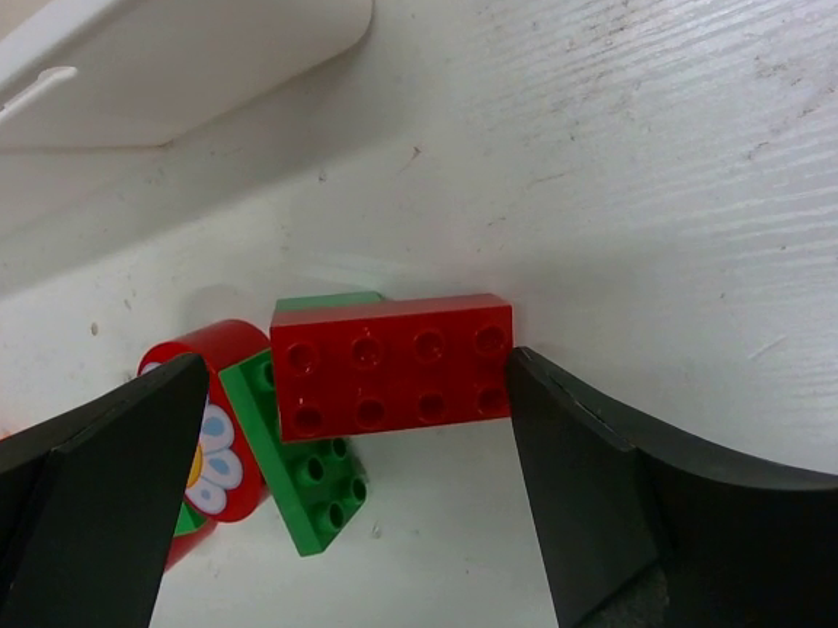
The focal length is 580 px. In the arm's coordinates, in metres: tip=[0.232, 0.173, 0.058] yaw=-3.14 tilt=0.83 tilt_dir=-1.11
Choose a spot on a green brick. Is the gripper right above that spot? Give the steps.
Green brick: pixel (300, 458)
Where the gripper would land: (355, 361)
Gap right in the picture ≈ -0.027 m
Gap up in the picture ≈ -0.038 m
Picture right, in the arm's axes = (cos(yaw), sin(yaw)) = (cos(-3.14), sin(-3.14)) = (-1.000, -0.002)
Picture up, in the arm's axes = (-sin(yaw), cos(yaw)) = (0.002, -1.000)
Move = gap right × picture right + gap up × picture up = -0.027 × (-1.000, -0.002) + (-0.038) × (0.002, -1.000) = (0.027, 0.038) m
Target = tip + move = (0.232, 0.173) + (0.027, 0.038) = (0.259, 0.211) m
Distance to move = √(0.027² + 0.038²) = 0.047 m
Lined up (within 0.02 m)? 0.047 ≥ 0.02, so no
